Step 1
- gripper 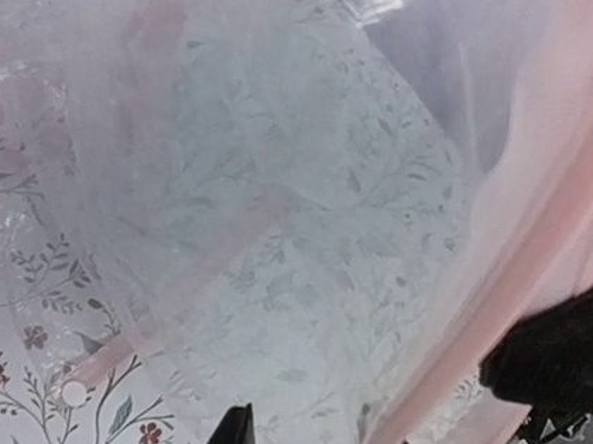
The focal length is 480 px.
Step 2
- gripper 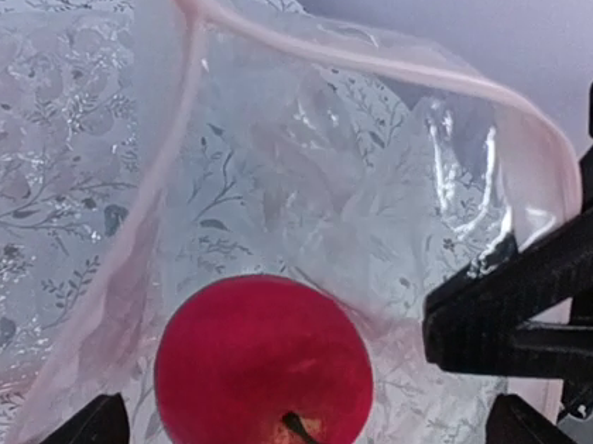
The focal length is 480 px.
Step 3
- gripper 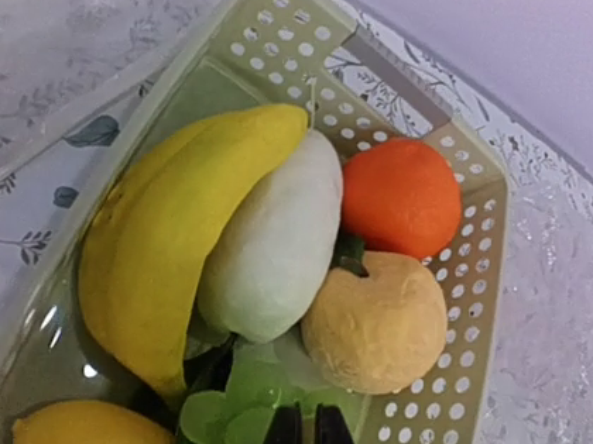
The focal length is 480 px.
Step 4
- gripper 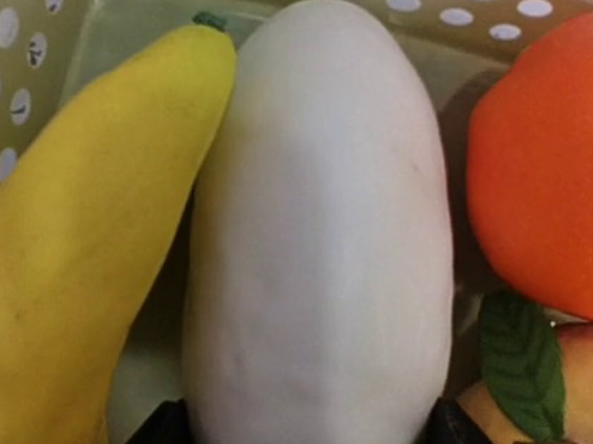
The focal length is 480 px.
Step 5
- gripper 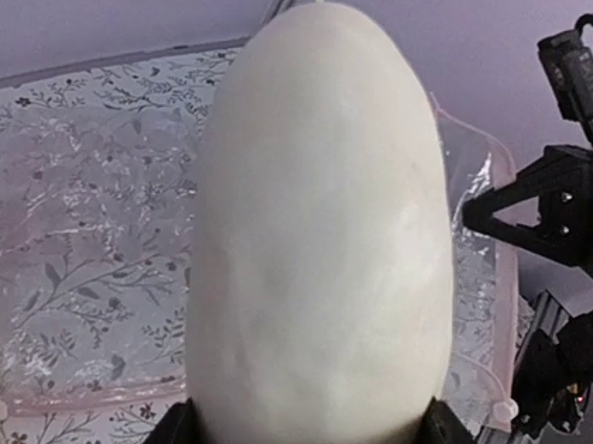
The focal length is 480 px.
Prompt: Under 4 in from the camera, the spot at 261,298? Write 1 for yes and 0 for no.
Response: 1

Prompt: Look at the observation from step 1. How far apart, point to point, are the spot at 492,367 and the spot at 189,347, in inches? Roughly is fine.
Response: 11

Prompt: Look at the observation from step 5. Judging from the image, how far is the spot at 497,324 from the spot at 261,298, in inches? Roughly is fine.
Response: 10

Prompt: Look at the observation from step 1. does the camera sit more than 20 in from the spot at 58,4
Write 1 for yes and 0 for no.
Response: 0

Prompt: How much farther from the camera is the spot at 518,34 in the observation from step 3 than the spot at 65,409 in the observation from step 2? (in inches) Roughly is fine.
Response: 5

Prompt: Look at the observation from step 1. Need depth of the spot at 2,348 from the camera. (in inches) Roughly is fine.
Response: 10

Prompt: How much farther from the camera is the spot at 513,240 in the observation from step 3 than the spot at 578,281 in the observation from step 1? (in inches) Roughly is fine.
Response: 14

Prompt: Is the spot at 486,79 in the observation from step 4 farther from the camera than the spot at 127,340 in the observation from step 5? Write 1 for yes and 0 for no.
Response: 0

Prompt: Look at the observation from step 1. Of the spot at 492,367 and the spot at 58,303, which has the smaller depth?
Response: spot at 492,367

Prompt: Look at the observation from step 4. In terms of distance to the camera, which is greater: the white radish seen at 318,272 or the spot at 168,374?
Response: spot at 168,374

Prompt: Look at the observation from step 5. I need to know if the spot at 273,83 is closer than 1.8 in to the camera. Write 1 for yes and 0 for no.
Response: 0

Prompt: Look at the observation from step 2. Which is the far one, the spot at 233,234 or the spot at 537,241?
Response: spot at 233,234

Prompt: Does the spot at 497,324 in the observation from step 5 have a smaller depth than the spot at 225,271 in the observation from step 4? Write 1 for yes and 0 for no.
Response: 0

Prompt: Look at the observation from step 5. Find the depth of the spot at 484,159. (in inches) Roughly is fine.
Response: 11

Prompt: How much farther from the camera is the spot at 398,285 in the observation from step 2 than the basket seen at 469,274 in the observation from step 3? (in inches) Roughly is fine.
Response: 8

